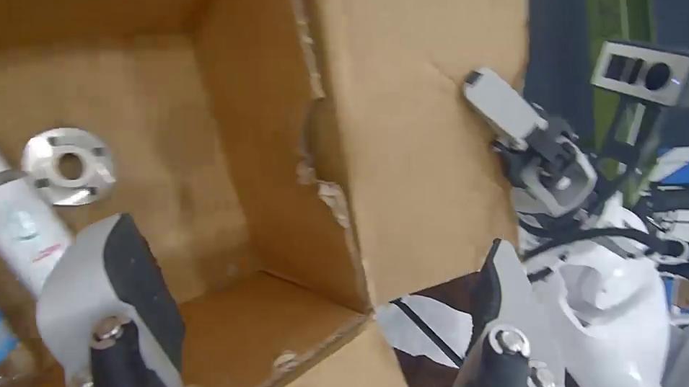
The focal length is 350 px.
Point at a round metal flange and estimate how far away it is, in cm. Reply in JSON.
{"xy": [68, 163], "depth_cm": 21.4}
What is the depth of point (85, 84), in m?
0.218
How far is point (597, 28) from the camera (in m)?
0.587
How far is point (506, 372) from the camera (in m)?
0.072
